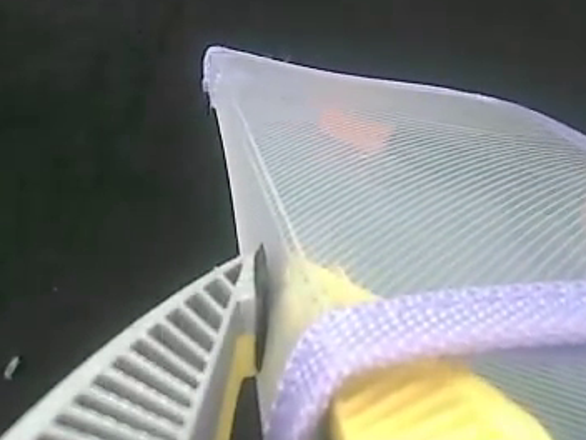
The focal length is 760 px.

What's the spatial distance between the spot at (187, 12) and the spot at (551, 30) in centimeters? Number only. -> 18.0
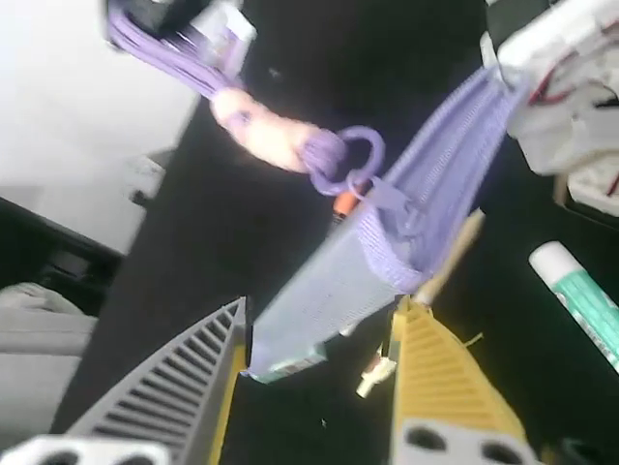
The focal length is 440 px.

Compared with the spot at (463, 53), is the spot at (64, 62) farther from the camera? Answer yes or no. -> yes
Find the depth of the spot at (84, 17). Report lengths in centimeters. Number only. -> 107.3
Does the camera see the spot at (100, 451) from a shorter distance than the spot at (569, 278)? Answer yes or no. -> yes
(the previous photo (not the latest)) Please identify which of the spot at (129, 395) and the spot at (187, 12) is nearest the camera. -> spot at (129, 395)
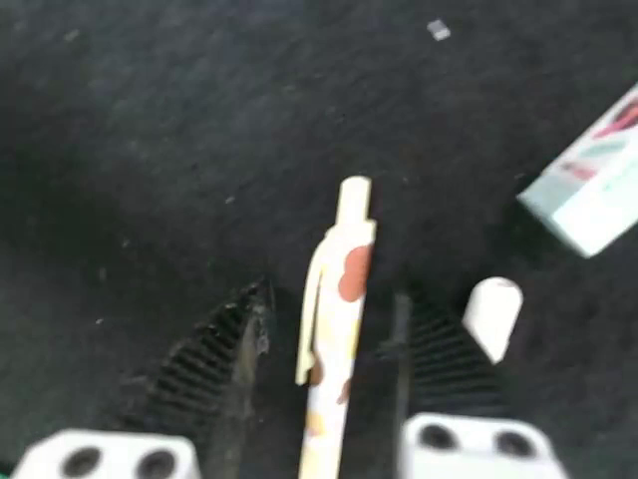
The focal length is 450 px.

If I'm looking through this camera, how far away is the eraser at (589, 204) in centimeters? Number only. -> 10.3
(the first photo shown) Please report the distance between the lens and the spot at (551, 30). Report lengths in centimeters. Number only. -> 36.5
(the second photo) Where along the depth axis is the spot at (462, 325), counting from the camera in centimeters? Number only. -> 29.2
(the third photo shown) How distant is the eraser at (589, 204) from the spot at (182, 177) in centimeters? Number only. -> 9.6
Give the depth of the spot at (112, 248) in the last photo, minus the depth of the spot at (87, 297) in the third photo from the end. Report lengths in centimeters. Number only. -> -19.0
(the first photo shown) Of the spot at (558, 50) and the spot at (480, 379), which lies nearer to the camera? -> spot at (480, 379)
